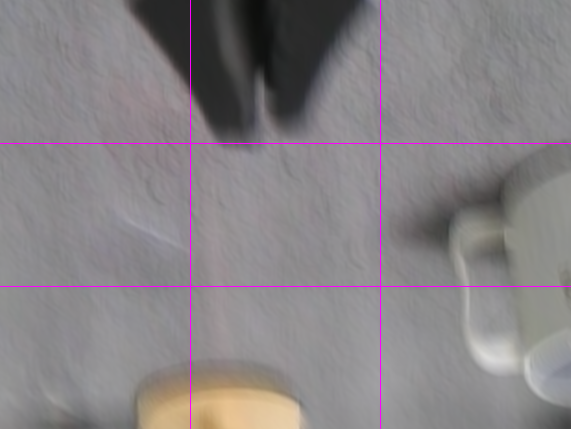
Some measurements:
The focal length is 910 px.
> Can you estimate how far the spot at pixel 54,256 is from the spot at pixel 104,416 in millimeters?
247 millimeters
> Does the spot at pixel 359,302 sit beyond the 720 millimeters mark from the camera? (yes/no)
no
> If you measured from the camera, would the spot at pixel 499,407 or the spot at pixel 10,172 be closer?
the spot at pixel 10,172
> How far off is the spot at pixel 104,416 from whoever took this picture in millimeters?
698 millimeters
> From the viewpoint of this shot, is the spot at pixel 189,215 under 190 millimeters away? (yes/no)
no
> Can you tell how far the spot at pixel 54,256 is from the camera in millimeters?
492 millimeters
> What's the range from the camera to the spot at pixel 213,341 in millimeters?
596 millimeters
